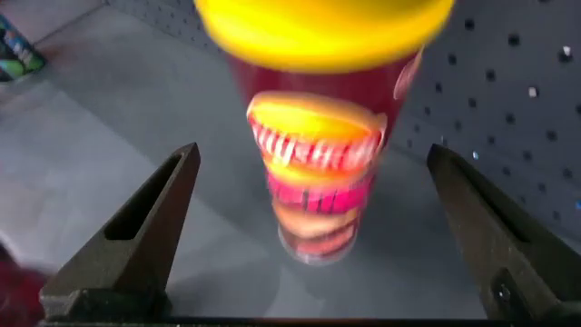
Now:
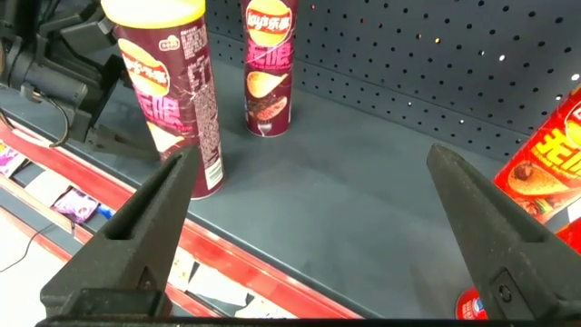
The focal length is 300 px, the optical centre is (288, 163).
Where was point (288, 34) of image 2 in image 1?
[375, 160]
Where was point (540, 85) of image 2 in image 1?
out of view
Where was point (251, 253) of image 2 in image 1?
out of view
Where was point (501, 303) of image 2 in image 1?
on the gripper
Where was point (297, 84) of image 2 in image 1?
hidden
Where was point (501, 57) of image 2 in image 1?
out of view
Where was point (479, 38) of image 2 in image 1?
out of view
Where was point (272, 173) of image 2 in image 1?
out of view
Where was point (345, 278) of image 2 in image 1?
out of view
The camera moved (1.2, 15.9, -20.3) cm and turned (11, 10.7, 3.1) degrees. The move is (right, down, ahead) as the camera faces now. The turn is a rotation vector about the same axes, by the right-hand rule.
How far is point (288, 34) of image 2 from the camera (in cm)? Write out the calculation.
In image 1: (375, 160)
Lens distortion: small
Without the rotation = (375, 160) rotated by (-11, -10.7, -3.1) degrees = (319, 214)
Disparity in y = 214 - 34 = 180 px
Pixels from centre = 214 - 163 = 51 px
Depth = (focal length * move down - pixels from centre * move ahead) / disparity = (300 * 15.9 - 51 * (-20.3)) / 180 = (4770 - (-1035.3)) / 180 = 5805.3 / 180 = 32.3 cm
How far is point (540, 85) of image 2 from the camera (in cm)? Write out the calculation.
In image 1: out of view, so can't triangulate
Depth ≈ 35.4 cm
